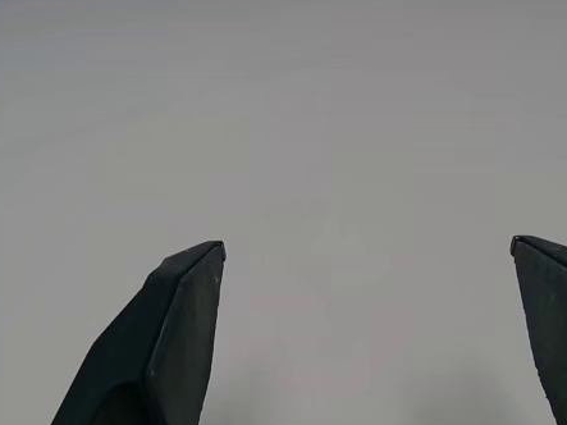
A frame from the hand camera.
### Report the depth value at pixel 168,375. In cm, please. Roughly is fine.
The depth is 9 cm.

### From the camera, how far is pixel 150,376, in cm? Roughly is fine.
Estimated at 8 cm.

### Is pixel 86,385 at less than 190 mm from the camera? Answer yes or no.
Yes.

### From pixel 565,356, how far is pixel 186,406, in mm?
About 73 mm apart.

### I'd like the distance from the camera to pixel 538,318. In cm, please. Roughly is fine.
That's 11 cm.

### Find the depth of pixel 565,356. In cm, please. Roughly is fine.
Looks like 9 cm.

